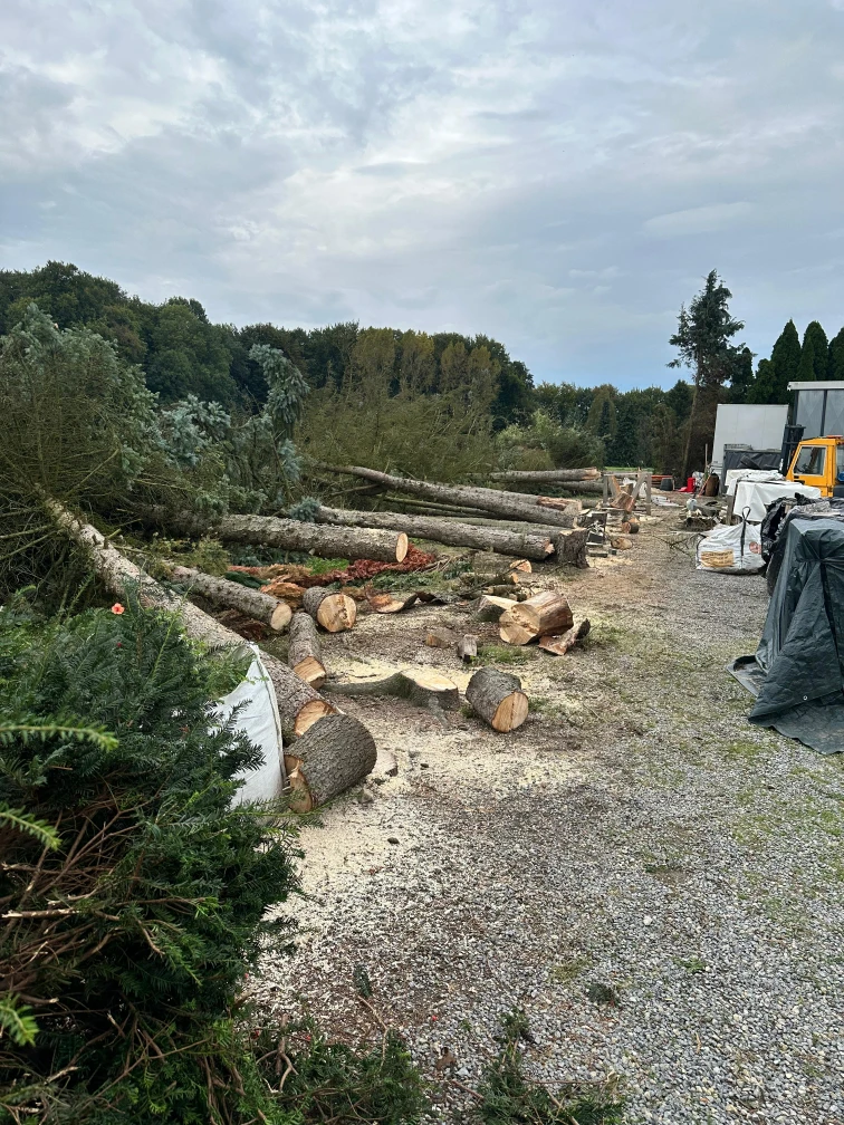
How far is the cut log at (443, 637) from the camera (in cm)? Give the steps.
Opposite edges: (425, 637), (458, 639)
Actual size ≈ 35.6 cm
Size in the image = √((458 − 425)² + (639 − 637)²) = 33 px
Focal length ≈ 700 px
Distance from the camera = focal length × actual size / size in the image = 700 × 35.6 / 33 = 755.2 cm
